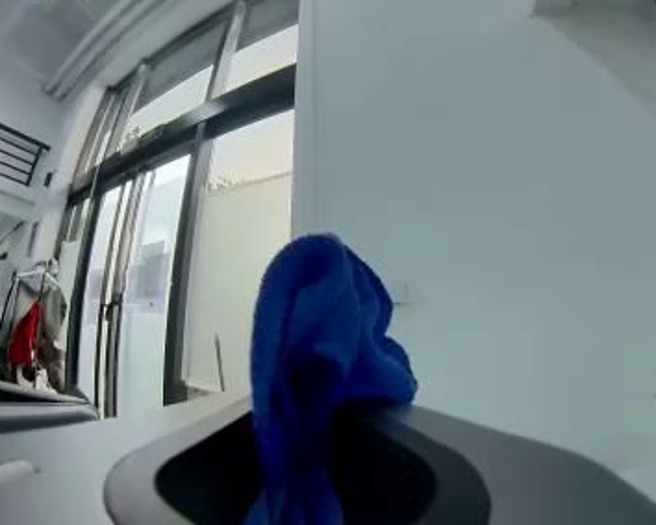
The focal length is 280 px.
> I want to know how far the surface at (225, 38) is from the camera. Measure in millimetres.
2139 millimetres
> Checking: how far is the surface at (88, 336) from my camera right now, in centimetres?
205.1 centimetres
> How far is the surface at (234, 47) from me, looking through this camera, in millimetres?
2169 millimetres
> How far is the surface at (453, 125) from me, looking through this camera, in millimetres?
894 millimetres
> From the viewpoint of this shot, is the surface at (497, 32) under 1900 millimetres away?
yes
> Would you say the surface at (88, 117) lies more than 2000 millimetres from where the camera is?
yes
